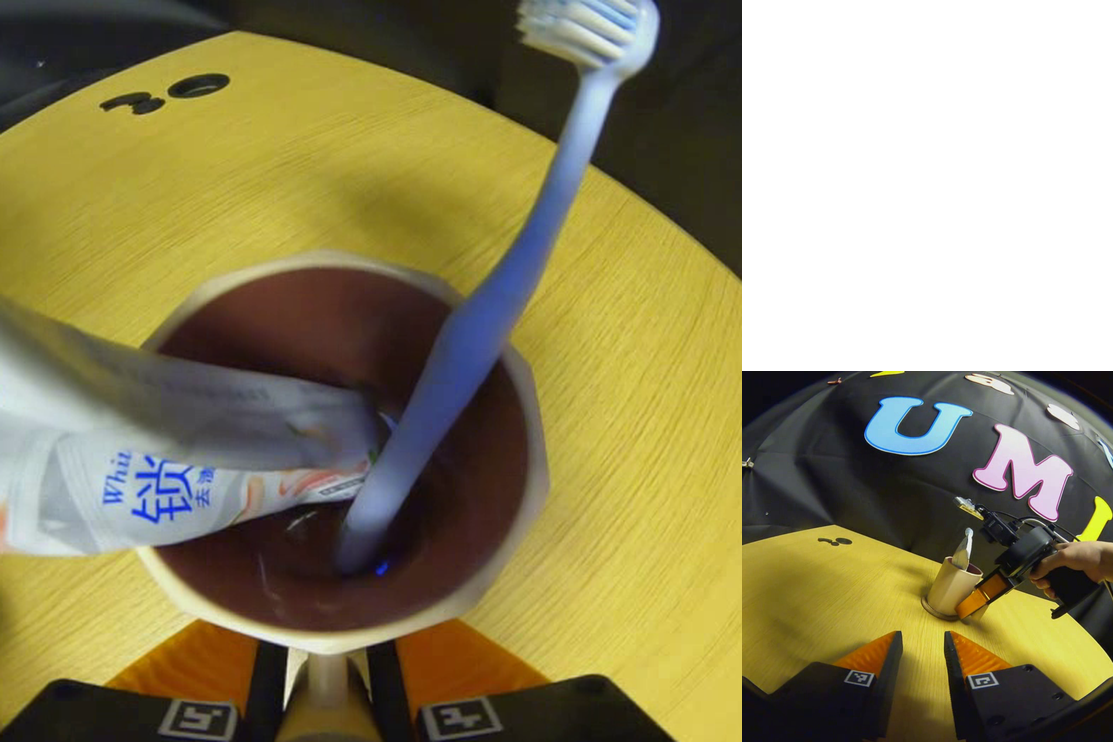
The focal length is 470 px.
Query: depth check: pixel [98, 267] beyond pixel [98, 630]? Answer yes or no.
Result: Yes.
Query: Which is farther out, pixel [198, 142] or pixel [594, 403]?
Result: pixel [198, 142]
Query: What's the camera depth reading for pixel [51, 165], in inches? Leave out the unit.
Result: 10.0
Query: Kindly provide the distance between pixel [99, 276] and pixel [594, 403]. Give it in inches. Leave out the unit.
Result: 10.2
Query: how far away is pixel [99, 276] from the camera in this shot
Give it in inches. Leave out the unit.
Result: 8.2
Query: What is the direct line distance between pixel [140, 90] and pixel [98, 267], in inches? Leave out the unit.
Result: 10.5
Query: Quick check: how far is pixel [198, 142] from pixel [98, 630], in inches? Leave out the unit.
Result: 13.1
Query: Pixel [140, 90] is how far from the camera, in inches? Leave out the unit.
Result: 12.2
